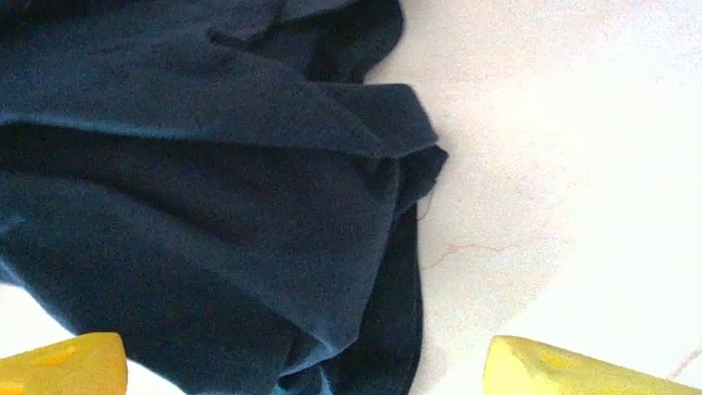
| pre-approach fingertip alignment for the cloth seen at (173,162) | left 1.7 in; up 0.2 in |
| the cloth seen at (173,162) distance along gripper axis | 3.1 in |
